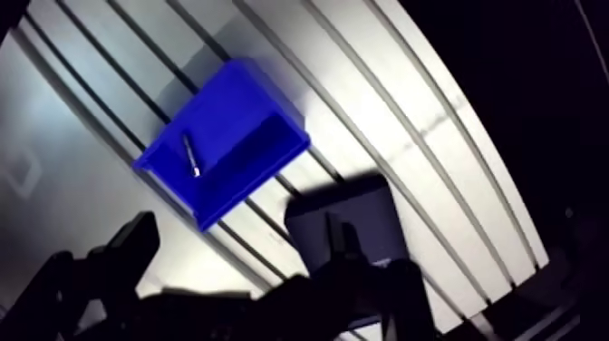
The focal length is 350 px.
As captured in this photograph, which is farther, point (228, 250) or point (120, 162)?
point (228, 250)

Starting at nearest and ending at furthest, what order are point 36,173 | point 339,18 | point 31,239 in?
point 339,18 → point 36,173 → point 31,239

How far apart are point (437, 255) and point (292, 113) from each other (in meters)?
0.281

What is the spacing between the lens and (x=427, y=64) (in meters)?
0.338

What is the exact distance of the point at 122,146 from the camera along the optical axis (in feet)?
1.276

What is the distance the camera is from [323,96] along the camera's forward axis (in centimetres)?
36.6

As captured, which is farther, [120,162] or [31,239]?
[31,239]

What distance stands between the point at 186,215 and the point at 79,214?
6.66 inches

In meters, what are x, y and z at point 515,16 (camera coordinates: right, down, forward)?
(0.733, -0.558, 0.926)

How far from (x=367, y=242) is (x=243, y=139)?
190mm

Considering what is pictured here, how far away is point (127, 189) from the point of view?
1.300ft

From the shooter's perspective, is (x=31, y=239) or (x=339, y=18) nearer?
(x=339, y=18)

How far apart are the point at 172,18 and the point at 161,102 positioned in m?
0.096

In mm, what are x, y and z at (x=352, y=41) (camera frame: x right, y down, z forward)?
(52, -141, 332)

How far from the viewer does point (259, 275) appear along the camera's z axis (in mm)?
465

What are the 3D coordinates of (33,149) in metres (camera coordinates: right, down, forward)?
(-0.374, -0.043, 0.378)

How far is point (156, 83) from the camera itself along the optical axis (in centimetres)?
35.5

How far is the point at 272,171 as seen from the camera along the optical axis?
0.319 metres

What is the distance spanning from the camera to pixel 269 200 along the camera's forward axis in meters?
0.413

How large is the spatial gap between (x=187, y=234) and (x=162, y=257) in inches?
2.36

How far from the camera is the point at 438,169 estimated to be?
1.297ft

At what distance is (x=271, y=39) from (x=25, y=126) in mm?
356

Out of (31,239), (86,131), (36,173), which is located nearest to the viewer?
(86,131)
